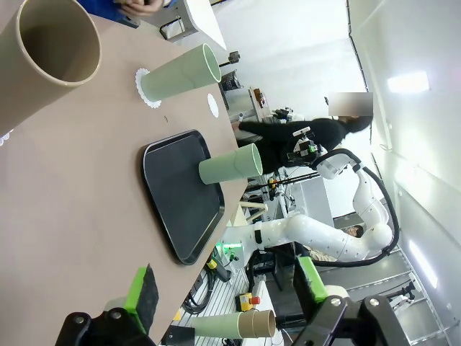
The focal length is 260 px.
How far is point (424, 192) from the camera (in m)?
2.672
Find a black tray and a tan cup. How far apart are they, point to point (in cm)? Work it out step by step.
Black tray: at (188, 205), depth ≈ 59.5 cm
Tan cup: at (50, 45), depth ≈ 17.7 cm
Gap in the image plane ≈ 20.1 cm
Depth gap = 59.5 - 17.7 = 41.8 cm
Total distance = √(gap in the image plane² + depth gap²) = √(20.1² + 41.8²) = 46.4 cm
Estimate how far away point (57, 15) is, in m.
0.152
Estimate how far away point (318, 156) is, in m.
1.023
